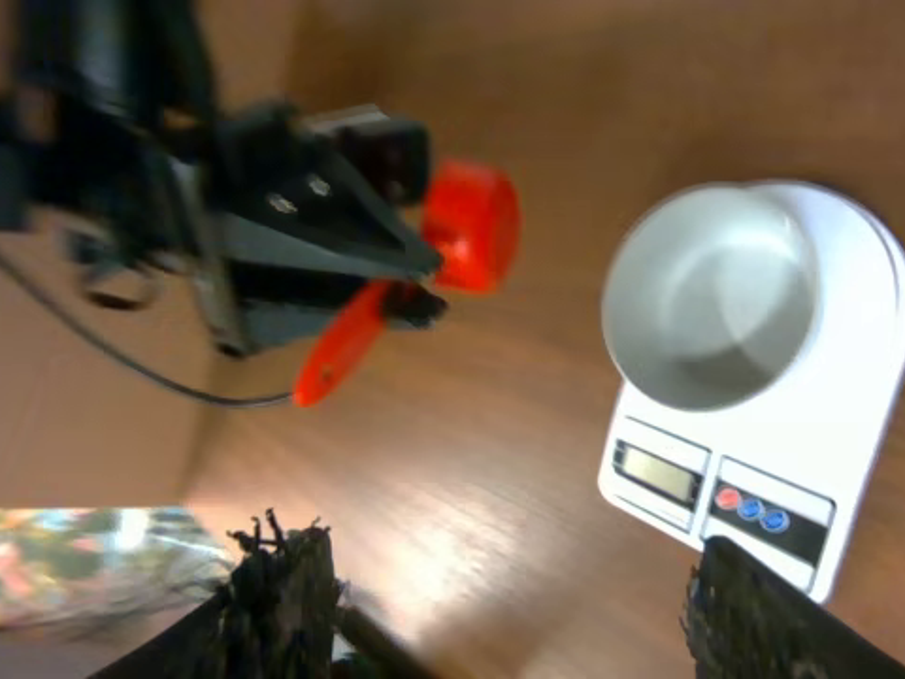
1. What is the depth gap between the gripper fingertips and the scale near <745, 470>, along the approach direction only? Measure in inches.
9
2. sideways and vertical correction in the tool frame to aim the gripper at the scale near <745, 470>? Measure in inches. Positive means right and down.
[+5, +6]
